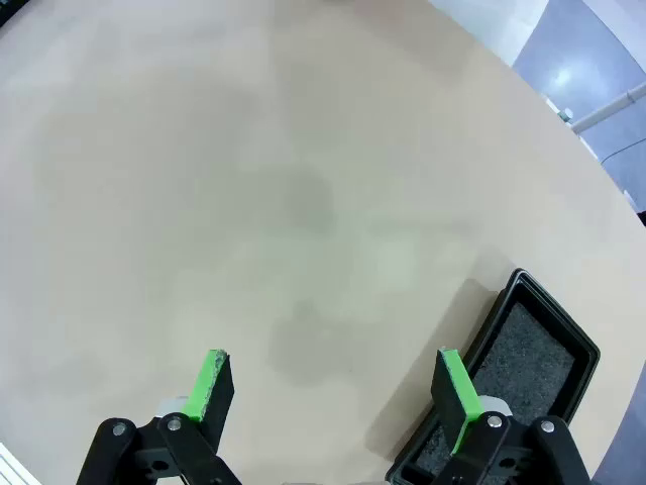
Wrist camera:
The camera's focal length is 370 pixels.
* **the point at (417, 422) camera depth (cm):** 25
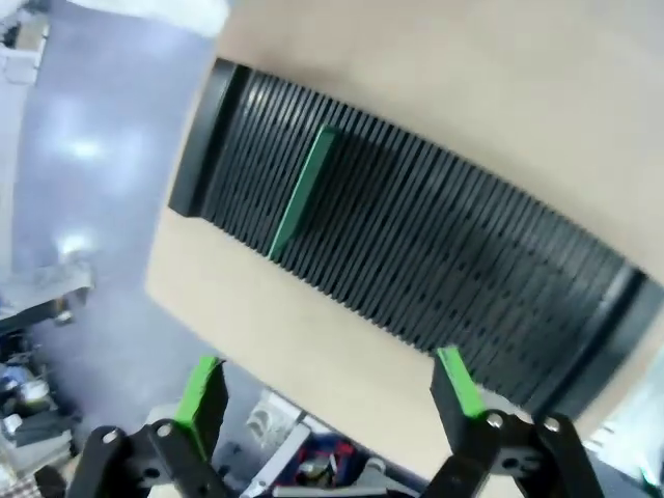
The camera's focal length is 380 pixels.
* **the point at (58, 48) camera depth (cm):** 192
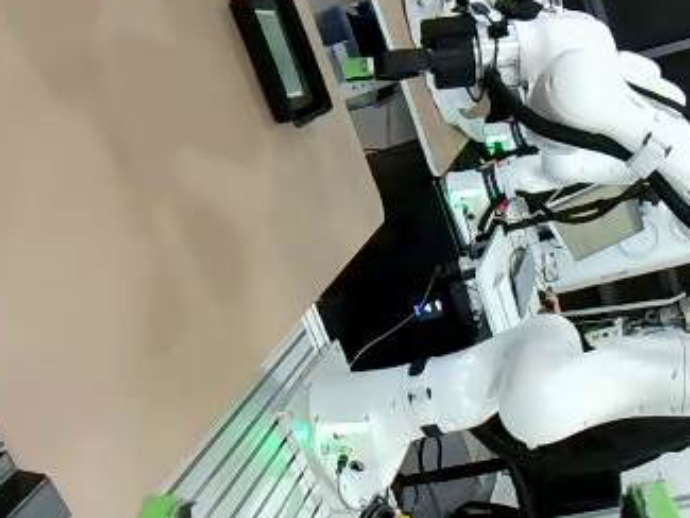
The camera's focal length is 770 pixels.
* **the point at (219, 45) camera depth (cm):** 85
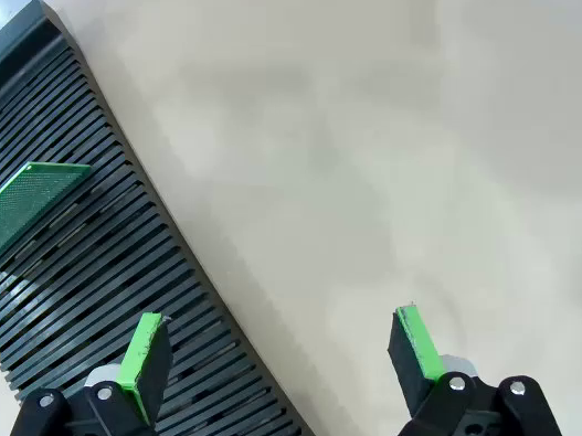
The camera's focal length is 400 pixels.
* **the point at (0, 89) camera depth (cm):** 25
